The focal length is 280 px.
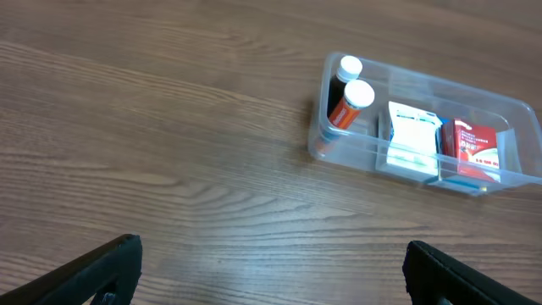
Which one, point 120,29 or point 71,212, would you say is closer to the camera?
point 71,212

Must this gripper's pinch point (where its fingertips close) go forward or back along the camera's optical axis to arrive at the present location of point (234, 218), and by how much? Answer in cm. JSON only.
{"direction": "forward", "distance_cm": 26.6}

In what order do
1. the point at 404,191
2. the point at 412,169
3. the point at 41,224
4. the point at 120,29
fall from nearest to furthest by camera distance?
the point at 41,224 → the point at 412,169 → the point at 404,191 → the point at 120,29

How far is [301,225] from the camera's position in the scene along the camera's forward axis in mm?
373

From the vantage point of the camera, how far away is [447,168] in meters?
0.367

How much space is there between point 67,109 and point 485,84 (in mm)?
756

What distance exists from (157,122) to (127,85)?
81 millimetres

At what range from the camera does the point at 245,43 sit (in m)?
0.494

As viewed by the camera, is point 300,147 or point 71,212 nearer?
point 71,212

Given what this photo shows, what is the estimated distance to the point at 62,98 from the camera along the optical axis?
390 mm

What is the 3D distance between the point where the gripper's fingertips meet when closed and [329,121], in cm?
28.2

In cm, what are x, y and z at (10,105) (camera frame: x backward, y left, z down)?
(-37.4, 35.9, -6.6)

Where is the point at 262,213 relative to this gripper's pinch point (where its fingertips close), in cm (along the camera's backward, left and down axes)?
(-27.5, 1.3, 4.7)

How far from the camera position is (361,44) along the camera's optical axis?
21.56 inches

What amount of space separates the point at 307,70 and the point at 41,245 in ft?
1.484

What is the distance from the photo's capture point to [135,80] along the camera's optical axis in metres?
0.423

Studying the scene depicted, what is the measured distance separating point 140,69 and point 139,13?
0.128m

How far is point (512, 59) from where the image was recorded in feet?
2.009

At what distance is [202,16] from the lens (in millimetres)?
506

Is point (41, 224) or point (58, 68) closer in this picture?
point (41, 224)

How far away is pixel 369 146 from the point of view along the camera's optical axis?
350 millimetres

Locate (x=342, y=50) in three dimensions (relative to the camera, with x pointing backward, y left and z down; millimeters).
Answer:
(-531, -136, -199)

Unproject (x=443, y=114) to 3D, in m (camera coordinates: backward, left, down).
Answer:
(-0.453, -0.284, -0.064)

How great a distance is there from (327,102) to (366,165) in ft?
0.393

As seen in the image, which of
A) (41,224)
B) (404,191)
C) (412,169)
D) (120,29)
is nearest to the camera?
(41,224)

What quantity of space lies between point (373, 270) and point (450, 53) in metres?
0.496

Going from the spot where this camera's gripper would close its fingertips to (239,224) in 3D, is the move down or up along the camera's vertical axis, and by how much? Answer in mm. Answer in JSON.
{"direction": "down", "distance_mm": 60}
